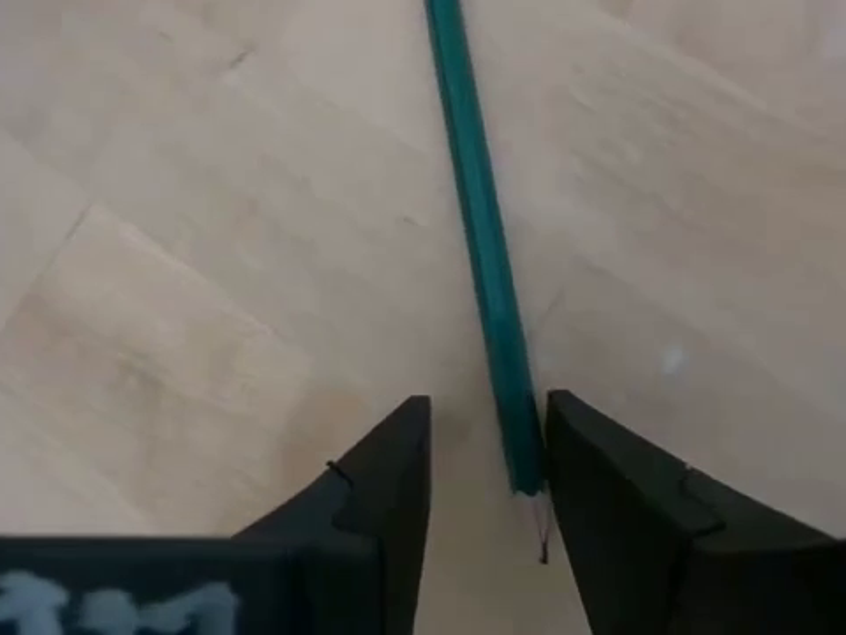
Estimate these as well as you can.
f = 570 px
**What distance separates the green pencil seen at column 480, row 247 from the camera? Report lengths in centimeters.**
9.2

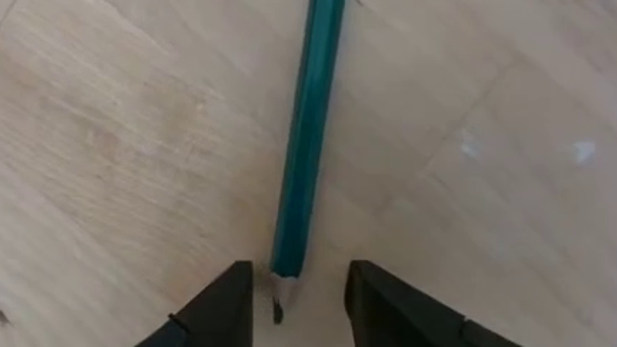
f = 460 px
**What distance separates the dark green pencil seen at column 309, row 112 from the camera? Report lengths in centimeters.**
9.5

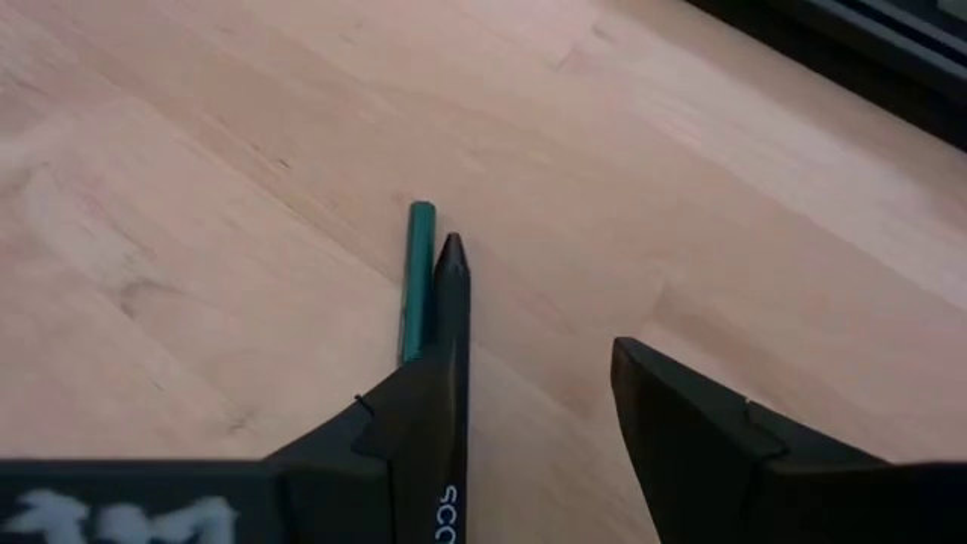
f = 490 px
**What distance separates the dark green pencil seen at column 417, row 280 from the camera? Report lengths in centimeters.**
12.7

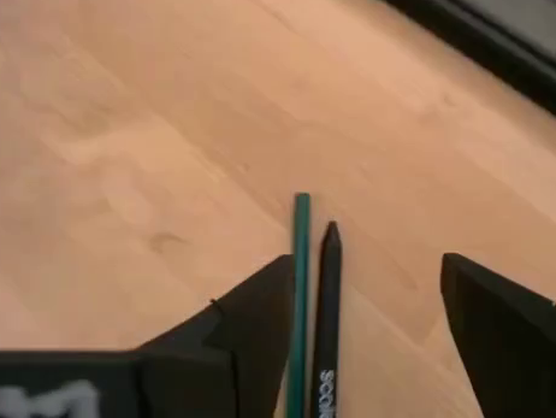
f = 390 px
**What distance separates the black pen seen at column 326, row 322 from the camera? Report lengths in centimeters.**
15.6

